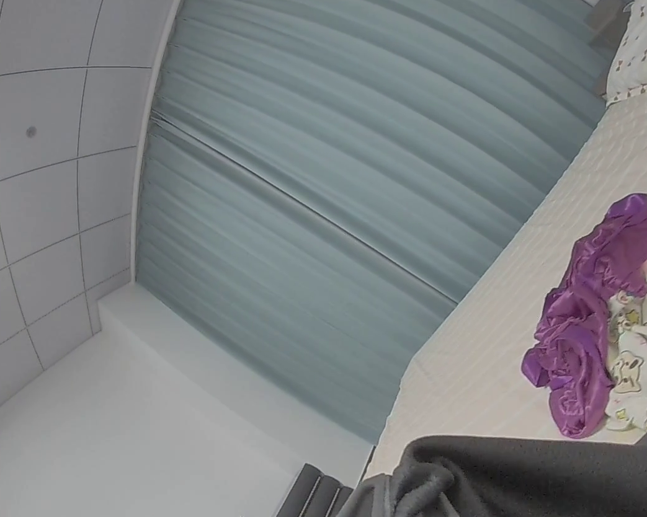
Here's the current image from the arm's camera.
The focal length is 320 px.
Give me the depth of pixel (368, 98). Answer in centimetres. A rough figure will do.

162 cm

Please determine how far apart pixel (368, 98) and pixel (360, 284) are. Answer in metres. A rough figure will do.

1.08 m

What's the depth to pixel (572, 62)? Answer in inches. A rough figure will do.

45 in

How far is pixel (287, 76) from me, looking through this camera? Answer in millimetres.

1773 mm

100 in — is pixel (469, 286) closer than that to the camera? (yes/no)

yes

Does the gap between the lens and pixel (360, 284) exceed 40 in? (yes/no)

yes

